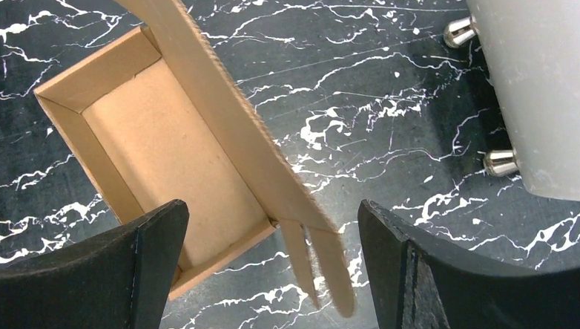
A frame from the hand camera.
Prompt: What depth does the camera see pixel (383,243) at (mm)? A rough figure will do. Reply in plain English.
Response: Roughly 112 mm.

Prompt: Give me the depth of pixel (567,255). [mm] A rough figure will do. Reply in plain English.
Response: 300 mm, roughly.

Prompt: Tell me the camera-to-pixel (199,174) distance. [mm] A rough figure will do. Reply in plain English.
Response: Pixel (199,174) sits about 281 mm away.

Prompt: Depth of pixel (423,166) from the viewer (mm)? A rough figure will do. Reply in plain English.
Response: Roughly 298 mm from the viewpoint.

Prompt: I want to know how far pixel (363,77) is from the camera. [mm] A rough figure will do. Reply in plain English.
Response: Somewhere near 303 mm.

